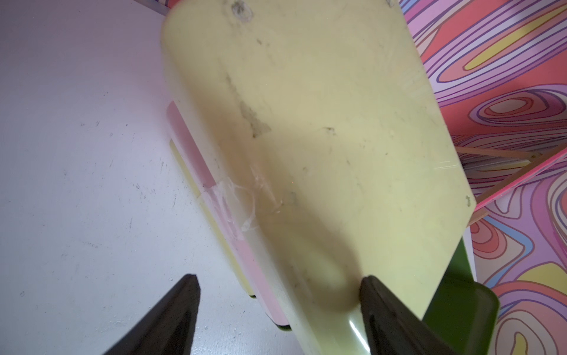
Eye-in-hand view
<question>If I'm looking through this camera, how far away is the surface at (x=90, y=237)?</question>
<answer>22 centimeters</answer>
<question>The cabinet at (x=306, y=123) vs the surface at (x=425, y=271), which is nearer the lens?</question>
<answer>the cabinet at (x=306, y=123)</answer>
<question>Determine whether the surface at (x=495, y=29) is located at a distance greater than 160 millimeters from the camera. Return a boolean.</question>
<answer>true</answer>
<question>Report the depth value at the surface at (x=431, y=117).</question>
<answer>17 centimeters</answer>
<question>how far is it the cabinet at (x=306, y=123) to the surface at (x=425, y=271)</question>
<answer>13 centimeters</answer>
